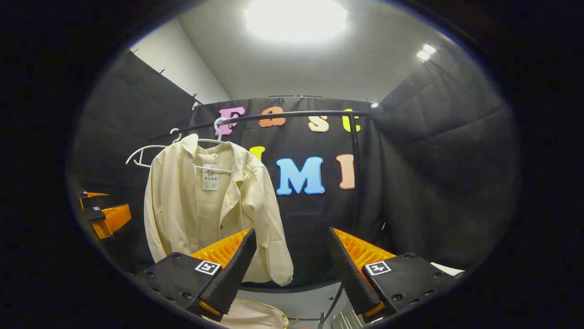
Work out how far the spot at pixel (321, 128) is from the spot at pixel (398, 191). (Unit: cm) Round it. Best guess: 79 cm.
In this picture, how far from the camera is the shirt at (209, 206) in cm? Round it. It's 40 cm away.
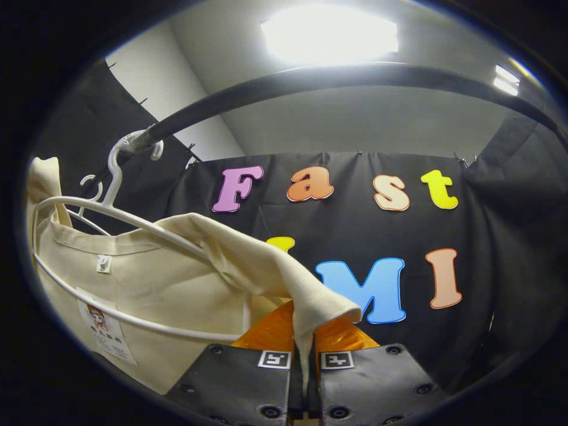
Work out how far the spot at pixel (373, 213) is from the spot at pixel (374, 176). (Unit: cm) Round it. Best guess: 24 cm.
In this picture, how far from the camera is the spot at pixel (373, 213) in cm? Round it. It's 74 cm away.
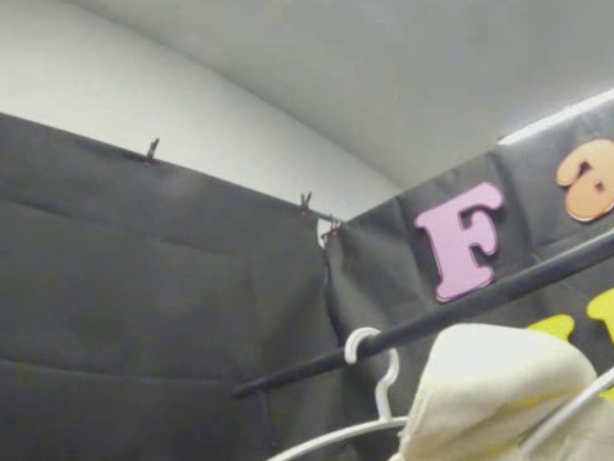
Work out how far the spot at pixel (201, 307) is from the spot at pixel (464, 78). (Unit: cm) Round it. Best guess: 190 cm.
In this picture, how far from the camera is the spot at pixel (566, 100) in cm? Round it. It's 197 cm away.
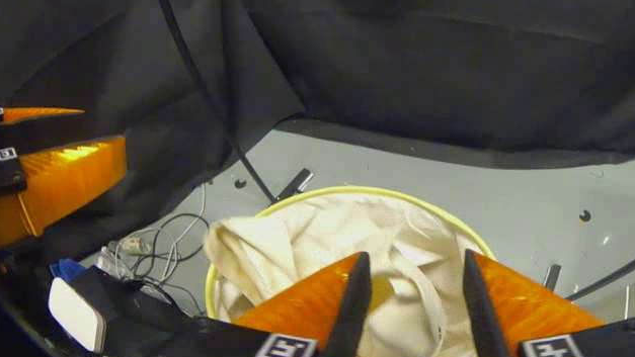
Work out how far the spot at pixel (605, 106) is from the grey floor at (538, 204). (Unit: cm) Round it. Best guess: 41 cm.
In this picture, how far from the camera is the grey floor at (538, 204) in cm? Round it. It's 82 cm away.
